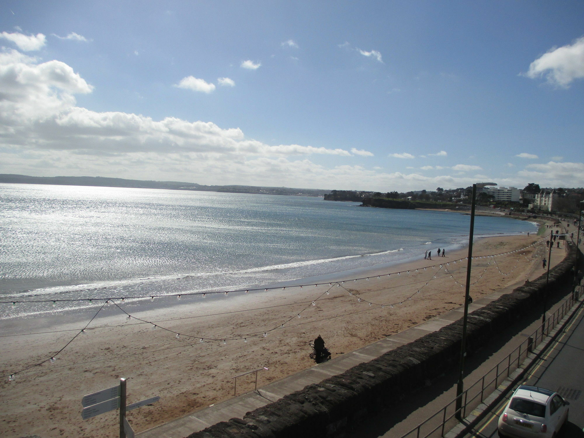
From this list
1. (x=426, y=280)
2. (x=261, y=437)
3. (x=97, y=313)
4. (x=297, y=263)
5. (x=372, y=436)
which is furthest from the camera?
(x=297, y=263)

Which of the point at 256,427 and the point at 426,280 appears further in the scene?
the point at 426,280

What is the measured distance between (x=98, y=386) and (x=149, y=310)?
32.1ft

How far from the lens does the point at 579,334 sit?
15797 mm

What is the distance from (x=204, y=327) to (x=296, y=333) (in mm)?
4977

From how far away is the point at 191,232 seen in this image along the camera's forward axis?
208 ft

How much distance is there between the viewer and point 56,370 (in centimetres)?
1395

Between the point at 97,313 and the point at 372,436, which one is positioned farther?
the point at 97,313

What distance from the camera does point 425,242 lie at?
6394 cm

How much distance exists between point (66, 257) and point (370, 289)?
3137 cm

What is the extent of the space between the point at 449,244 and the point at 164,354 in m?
57.0

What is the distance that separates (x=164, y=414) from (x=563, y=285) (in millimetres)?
28140

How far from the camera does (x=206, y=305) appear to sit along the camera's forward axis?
23.5 meters

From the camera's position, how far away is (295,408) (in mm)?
7961

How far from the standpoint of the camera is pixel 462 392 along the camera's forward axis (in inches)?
380

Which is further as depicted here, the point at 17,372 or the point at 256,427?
the point at 17,372

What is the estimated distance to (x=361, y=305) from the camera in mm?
24047

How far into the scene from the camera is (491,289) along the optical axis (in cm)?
2816

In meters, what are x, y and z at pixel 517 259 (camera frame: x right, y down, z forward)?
(28.74, 5.12, 45.78)

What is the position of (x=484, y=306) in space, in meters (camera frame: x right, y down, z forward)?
(9.41, 4.27, 17.53)

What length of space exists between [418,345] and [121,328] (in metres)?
15.0

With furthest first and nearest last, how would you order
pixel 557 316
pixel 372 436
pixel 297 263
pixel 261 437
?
pixel 297 263 > pixel 557 316 > pixel 372 436 > pixel 261 437

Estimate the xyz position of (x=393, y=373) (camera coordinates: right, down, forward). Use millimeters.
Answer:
(2795, 4267, 9898)
